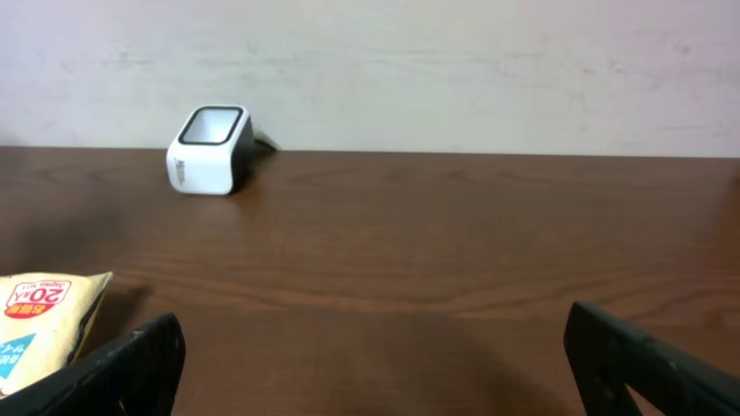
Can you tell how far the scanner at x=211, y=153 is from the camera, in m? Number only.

0.467

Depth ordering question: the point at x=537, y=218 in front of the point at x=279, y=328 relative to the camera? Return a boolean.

False

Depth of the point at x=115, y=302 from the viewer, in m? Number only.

0.330

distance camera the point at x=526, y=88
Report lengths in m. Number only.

0.549

